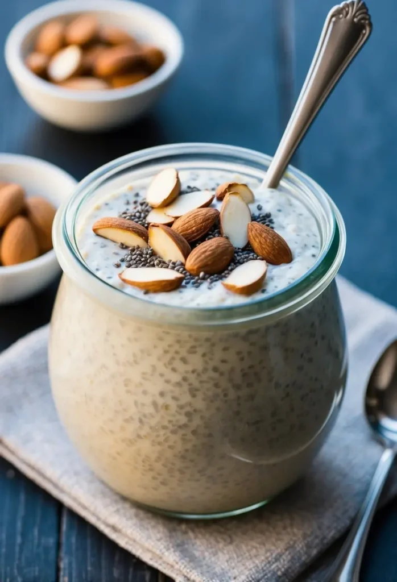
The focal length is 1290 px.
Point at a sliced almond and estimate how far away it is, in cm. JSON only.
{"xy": [152, 279], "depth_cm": 36.1}
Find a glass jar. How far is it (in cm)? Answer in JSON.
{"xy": [197, 365], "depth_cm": 35.9}
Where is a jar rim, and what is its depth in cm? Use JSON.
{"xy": [209, 312], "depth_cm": 34.8}
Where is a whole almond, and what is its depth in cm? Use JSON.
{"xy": [41, 220], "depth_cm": 50.3}
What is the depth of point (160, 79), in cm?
56.3
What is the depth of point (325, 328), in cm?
37.8
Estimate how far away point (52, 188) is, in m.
0.528
